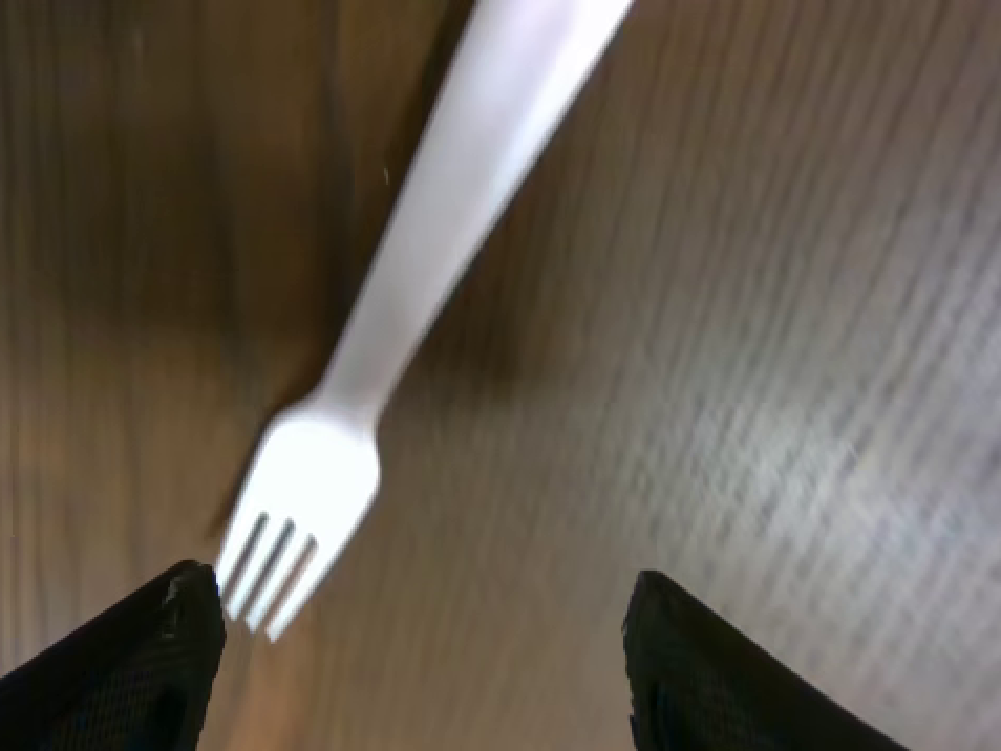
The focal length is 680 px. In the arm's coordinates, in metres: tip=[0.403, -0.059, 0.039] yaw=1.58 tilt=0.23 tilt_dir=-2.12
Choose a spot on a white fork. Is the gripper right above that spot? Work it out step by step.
White fork: at (536, 40)
Where the gripper would land: (464, 468)
Offset right in the picture: about 0.011 m
Offset up in the picture: about 0.081 m
Picture right, in the arm's axes = (cos(yaw), sin(yaw)) = (cos(1.58), sin(1.58)) = (-0.009, 1.000)
Picture up, in the arm's axes = (-sin(yaw), cos(yaw)) = (-1.000, -0.009)
Move = offset right * picture right + offset up * picture up = 0.011 * (-0.009, 1.000) + 0.081 * (-1.000, -0.009) = (-0.081, 0.010) m
Goal = tip + move = (0.403, -0.059) + (-0.081, 0.010) = (0.322, -0.049) m
Length of the move = sqrt((-0.081)^2 + 0.010^2) = 0.082 m
Lined up (within 0.02 m)? 0.082 >= 0.02, so no
